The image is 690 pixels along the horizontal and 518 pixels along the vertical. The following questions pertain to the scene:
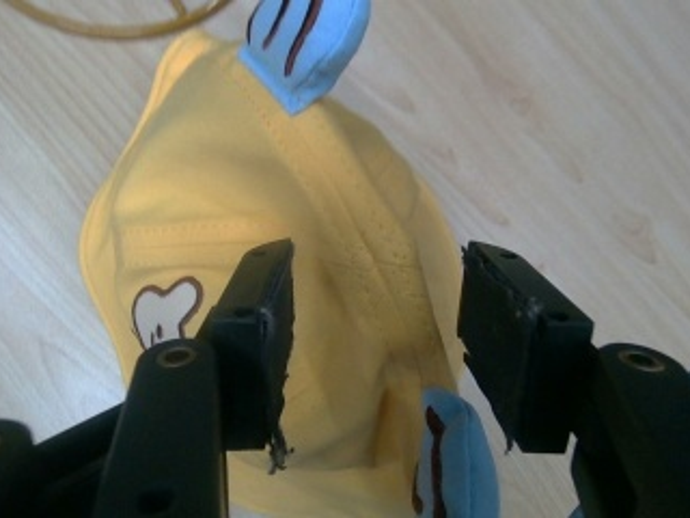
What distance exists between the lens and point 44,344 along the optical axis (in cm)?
21.1

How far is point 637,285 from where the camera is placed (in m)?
0.29

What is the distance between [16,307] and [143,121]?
0.348 feet

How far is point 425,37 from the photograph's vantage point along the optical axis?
27.7cm

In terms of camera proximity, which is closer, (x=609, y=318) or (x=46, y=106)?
(x=46, y=106)

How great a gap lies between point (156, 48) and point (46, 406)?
18.3cm

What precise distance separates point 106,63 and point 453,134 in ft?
0.62

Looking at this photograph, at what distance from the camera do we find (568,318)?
0.242 ft

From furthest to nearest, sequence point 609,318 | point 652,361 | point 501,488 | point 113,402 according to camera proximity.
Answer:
point 609,318 → point 501,488 → point 113,402 → point 652,361

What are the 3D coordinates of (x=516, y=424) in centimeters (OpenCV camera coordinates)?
(2.8, 2.7, 7.7)

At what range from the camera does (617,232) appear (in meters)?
0.29

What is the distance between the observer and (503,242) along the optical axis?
0.27m

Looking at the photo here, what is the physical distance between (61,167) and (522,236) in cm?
24.8

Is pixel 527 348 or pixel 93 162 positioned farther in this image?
pixel 93 162

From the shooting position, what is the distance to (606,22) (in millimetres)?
308

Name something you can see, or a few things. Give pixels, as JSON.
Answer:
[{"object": "yellow hat", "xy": [307, 216]}]

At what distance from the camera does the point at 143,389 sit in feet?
0.20

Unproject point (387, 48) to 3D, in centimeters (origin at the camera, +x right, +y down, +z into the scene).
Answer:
(2.4, -12.1, 27.0)
